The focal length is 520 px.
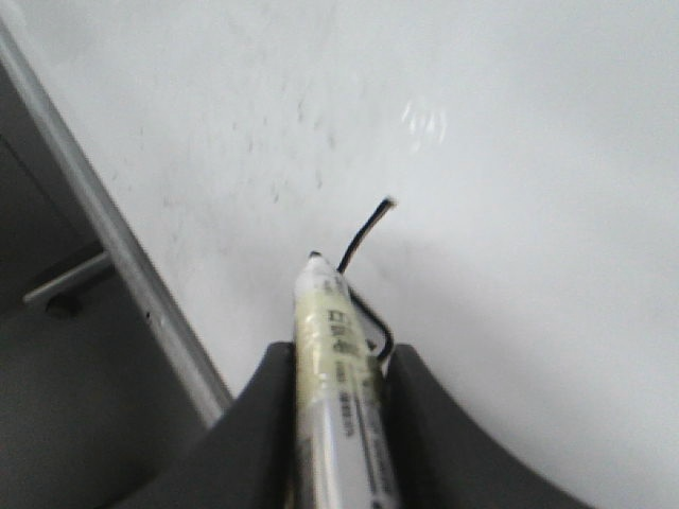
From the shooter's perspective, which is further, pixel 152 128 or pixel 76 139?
pixel 76 139

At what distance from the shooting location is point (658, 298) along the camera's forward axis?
0.442 ft

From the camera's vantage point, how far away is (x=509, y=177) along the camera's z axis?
15.7 centimetres

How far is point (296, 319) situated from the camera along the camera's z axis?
0.385 ft

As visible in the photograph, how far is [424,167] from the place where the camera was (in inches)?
6.86

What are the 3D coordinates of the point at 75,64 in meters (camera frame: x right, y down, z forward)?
(-0.159, -0.106, 0.311)

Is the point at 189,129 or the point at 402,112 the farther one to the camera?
the point at 189,129

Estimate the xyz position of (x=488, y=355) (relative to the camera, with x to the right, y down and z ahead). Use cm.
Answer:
(4.5, 3.5, 16.3)

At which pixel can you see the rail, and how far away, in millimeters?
(117, 244), 277 millimeters

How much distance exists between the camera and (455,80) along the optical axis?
0.167 m

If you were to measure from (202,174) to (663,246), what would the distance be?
187 millimetres

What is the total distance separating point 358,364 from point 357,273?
0.096 meters

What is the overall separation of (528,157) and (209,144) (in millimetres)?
146

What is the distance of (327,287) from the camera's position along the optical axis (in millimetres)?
121

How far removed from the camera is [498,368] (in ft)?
0.528

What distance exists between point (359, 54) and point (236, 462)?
15.6cm

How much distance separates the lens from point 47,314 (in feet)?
4.216

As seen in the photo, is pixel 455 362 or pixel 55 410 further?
pixel 55 410
